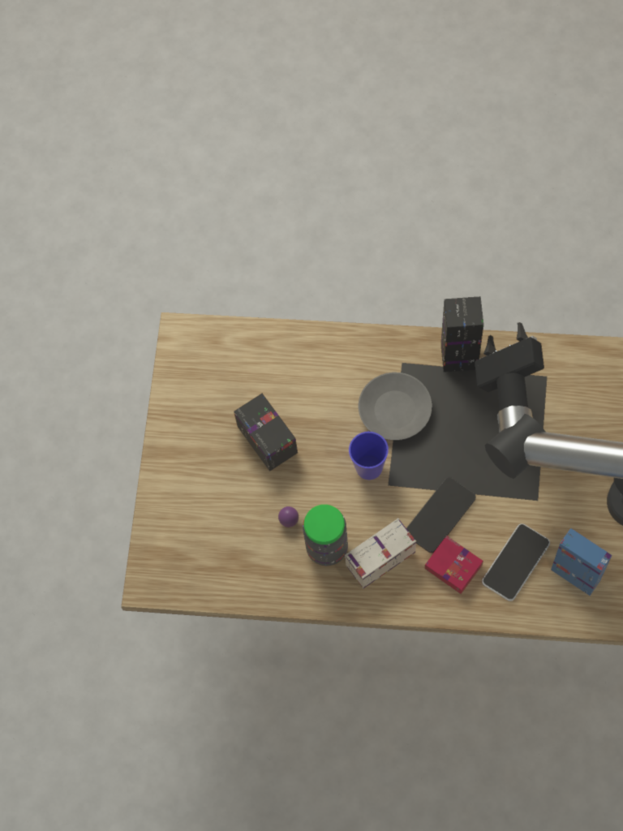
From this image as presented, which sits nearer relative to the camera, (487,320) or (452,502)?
(452,502)

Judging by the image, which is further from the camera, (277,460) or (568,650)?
(568,650)

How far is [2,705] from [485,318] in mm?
1666

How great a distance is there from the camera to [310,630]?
3846 mm

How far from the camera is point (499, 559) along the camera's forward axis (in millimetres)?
3014

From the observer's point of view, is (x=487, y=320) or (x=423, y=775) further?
(x=487, y=320)

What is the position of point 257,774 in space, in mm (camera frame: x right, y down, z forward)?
(-134, 894, 3711)

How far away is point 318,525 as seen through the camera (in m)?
2.911

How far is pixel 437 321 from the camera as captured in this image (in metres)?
4.167

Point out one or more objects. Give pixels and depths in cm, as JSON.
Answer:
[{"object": "ball", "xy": [288, 516], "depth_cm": 303.5}, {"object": "box", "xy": [266, 432], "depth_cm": 306.1}]

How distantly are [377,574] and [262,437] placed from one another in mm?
367

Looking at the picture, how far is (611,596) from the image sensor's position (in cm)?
298.2

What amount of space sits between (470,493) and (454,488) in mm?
34

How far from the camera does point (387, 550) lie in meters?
2.963

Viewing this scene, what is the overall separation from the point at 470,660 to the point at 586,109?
1.695 meters

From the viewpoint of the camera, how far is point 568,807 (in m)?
3.645

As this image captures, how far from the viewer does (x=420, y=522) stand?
305.2 cm

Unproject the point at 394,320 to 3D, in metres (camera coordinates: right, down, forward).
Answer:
(0.233, -0.265, 4.174)
